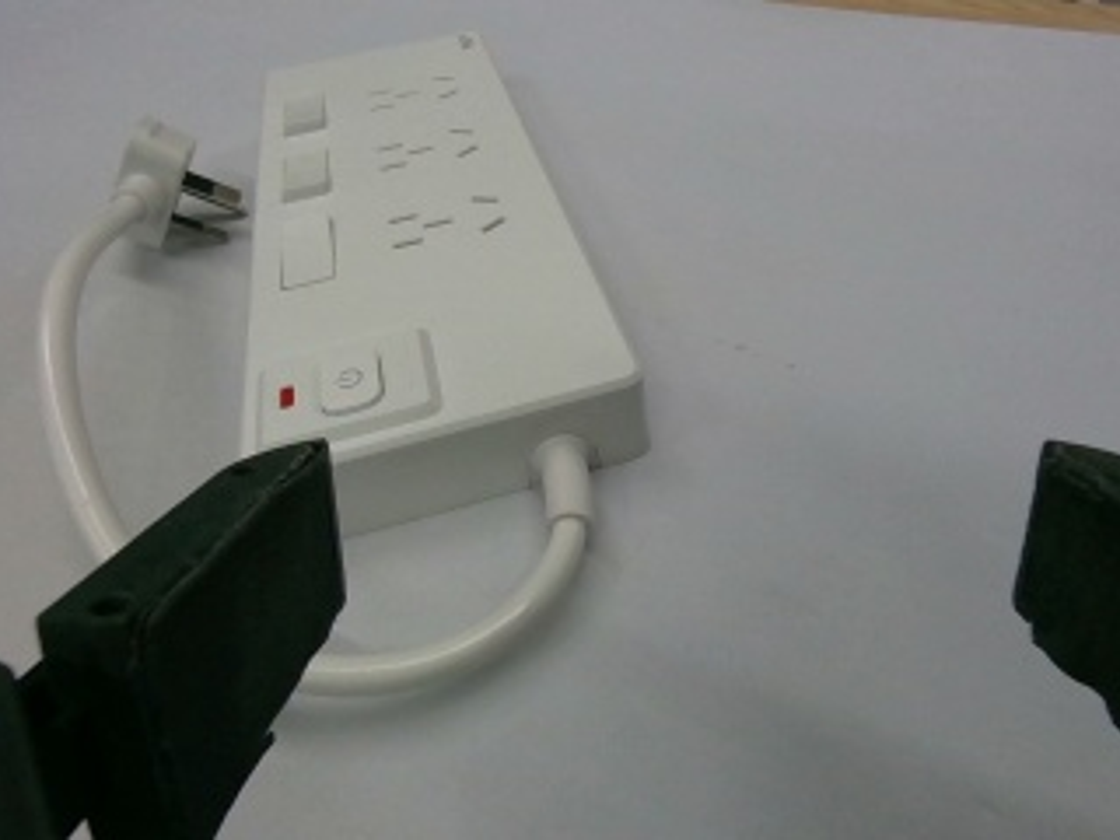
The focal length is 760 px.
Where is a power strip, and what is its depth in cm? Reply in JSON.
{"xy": [442, 355], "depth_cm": 17.0}
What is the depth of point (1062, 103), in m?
0.276
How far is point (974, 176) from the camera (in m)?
0.248
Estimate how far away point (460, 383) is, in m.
0.164
